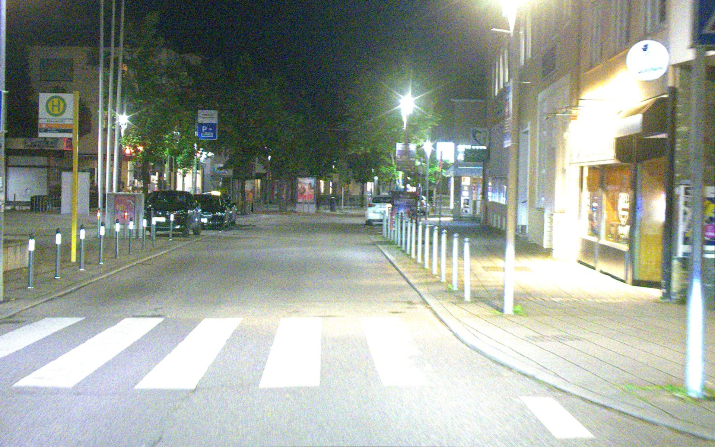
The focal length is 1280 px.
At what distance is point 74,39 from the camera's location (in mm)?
78553

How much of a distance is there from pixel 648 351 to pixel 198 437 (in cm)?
597

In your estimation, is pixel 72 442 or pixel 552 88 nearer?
pixel 72 442

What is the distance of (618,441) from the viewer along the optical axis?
26.7 ft

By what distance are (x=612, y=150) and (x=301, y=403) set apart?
15.3 meters

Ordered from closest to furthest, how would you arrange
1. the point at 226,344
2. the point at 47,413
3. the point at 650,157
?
the point at 47,413, the point at 226,344, the point at 650,157

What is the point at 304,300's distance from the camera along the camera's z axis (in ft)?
63.4

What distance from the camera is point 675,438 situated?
27.0ft

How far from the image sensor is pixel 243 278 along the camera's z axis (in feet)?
79.1

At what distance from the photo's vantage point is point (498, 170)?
64.9 meters

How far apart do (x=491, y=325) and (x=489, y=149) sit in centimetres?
4680

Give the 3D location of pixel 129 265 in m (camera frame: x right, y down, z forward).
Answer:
(-4.73, 0.97, 26.77)

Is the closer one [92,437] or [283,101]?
[92,437]

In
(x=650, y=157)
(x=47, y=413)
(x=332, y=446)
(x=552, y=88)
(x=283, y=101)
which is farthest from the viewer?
(x=283, y=101)

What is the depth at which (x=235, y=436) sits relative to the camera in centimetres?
825

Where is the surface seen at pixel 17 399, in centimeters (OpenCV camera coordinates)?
(-259, 137, 978)

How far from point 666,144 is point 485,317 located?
675 centimetres

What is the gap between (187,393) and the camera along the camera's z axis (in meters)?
10.3

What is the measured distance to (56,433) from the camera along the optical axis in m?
8.41

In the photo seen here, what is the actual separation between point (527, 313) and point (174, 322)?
14.8 feet

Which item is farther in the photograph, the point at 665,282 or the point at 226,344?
the point at 665,282

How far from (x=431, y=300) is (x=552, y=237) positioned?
18018mm

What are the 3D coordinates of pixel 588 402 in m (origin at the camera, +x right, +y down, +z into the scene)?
(1.75, 1.37, 9.58)
